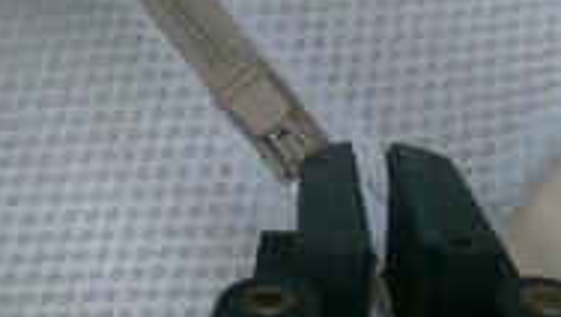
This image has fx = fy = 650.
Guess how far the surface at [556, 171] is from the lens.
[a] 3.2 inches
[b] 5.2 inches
b
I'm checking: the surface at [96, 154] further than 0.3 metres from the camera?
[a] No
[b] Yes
a
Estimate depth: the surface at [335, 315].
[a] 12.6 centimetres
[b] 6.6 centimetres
b
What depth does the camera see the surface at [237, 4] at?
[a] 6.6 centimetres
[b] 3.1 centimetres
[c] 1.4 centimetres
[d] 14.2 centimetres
d
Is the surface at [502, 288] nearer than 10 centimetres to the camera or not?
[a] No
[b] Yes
b
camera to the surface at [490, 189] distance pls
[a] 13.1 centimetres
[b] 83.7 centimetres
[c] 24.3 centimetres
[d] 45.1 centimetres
a
